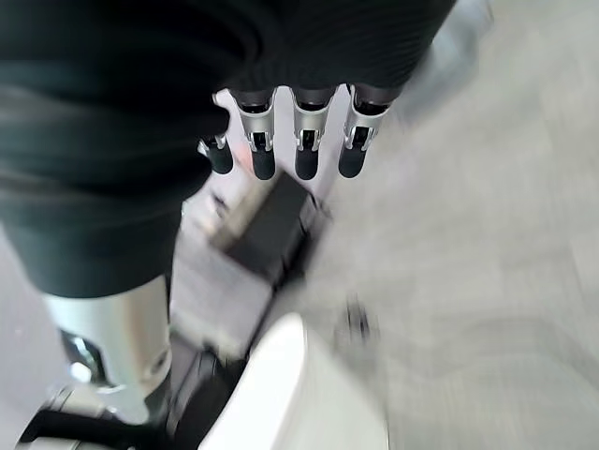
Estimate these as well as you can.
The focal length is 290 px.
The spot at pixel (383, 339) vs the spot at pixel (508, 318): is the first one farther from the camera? yes
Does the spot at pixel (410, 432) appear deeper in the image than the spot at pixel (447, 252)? no
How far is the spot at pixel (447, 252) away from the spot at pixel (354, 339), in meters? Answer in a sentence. The direct distance between the spot at pixel (447, 252) and the spot at pixel (354, 339) works out to 0.514 m.
